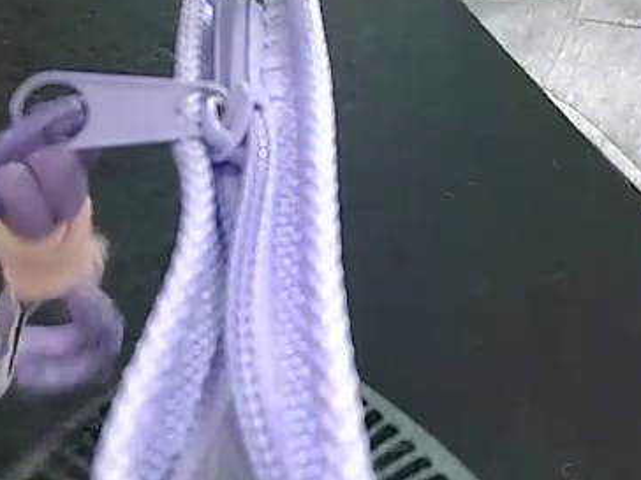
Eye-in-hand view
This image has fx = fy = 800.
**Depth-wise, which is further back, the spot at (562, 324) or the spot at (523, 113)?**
the spot at (523, 113)

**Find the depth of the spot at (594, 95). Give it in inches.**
approx. 21.2in

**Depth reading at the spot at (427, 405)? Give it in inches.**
approx. 12.7in

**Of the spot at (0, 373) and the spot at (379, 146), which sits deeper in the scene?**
the spot at (379, 146)

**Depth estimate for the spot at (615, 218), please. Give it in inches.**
approx. 16.8in

